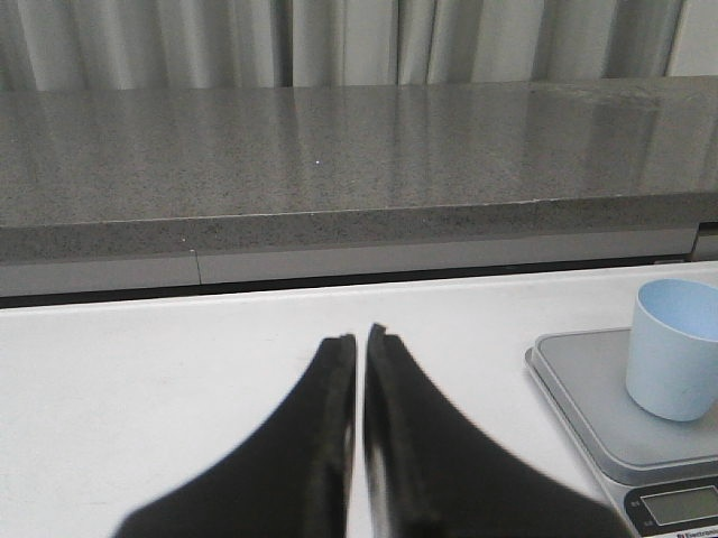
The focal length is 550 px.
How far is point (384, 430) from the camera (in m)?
0.087
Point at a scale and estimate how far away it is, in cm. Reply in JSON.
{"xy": [654, 464], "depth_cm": 37.0}
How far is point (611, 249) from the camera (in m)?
0.665
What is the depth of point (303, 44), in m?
1.101
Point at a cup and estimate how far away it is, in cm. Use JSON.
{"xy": [671, 372], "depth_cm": 37.5}
